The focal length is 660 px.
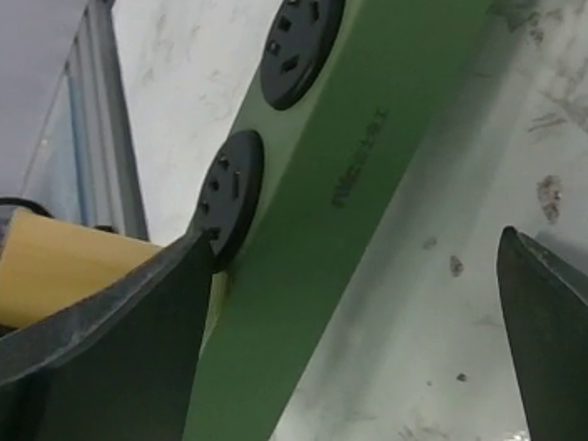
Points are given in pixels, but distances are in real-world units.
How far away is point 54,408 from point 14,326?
8.9 centimetres

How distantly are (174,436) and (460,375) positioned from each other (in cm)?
7.4

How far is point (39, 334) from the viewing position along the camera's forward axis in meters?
0.095

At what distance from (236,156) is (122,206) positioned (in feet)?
0.857

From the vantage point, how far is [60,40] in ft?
1.821

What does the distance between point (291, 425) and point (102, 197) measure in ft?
0.832

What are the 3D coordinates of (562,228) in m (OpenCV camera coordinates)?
(0.059, 0.002, 0.140)

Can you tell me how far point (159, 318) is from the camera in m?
0.114

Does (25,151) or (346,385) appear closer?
(346,385)

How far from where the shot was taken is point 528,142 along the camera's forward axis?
0.149m

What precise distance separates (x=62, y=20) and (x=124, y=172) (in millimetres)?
198

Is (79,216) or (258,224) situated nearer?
(258,224)

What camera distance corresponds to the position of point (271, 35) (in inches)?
6.29

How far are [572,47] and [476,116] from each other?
0.031 meters

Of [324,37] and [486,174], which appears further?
[486,174]

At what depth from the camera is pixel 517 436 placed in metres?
0.148

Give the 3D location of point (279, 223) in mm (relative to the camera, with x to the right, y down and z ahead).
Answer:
(-3, 0, 147)

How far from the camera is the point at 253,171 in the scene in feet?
0.492

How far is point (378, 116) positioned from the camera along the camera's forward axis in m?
0.142

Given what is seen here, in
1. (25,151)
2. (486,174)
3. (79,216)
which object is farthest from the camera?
(25,151)

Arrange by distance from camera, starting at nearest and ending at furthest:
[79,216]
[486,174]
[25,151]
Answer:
1. [486,174]
2. [79,216]
3. [25,151]

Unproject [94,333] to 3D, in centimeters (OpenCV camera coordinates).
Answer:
(-2.7, 1.5, 9.3)

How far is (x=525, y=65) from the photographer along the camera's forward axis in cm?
15.0
